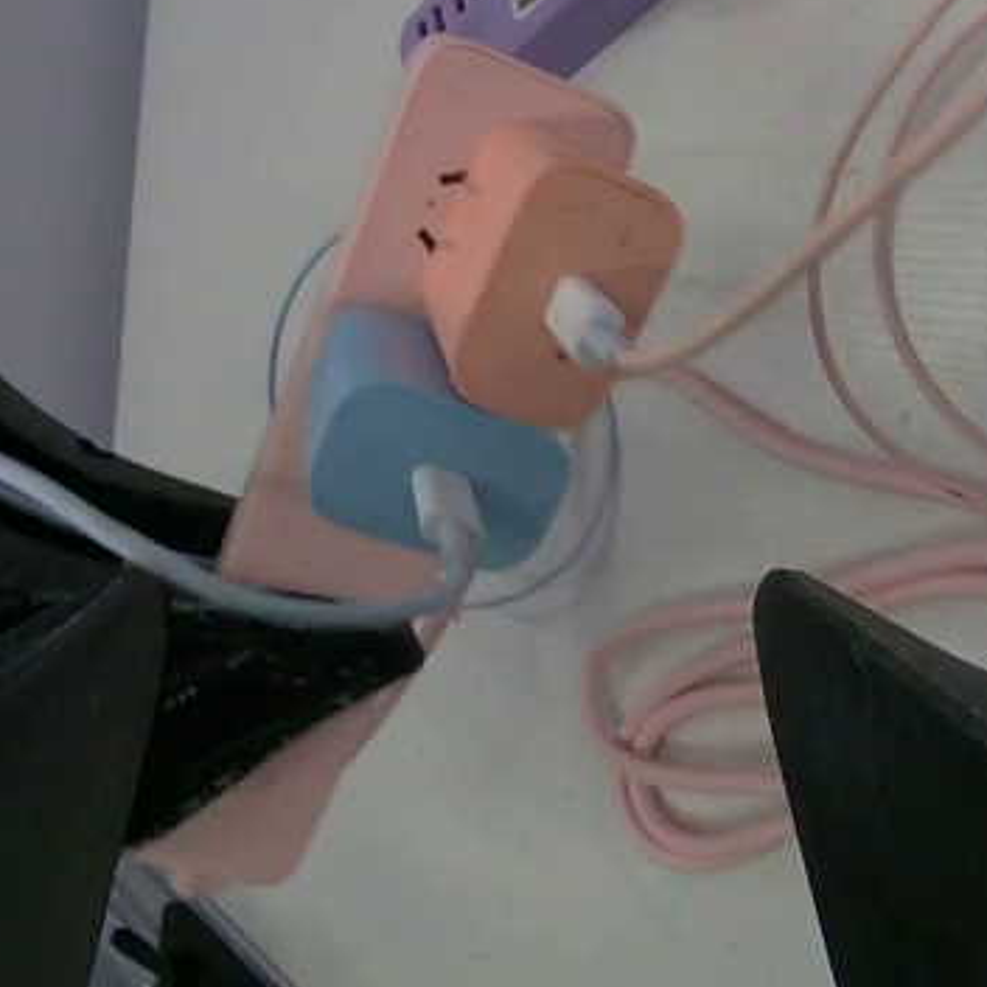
- Measured horizontally, which side edge of the photo is a shorter distance from the long pink socket block @ (250, 839): right or left?
- Left.
- Suppose the picture is mirrored top-to-bottom. Is the plug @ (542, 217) then to the left or right of the long pink socket block @ (250, 839)?
- Right.
- In which direction, rightward or leftward from the camera, would a sideways sweep of the plug bring it into contact with the blue charger?
- Leftward.
